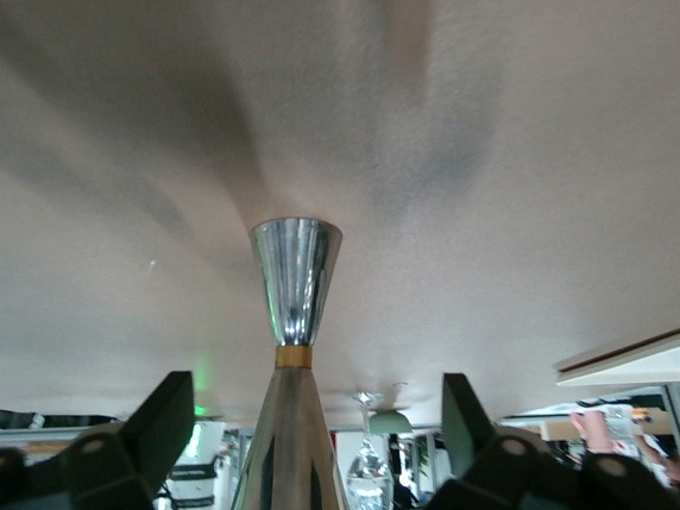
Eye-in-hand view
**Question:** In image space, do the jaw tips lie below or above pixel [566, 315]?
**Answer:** below

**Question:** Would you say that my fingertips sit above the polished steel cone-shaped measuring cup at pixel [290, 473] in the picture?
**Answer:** yes

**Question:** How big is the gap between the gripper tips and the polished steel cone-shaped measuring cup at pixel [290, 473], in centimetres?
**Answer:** ~2.4 centimetres

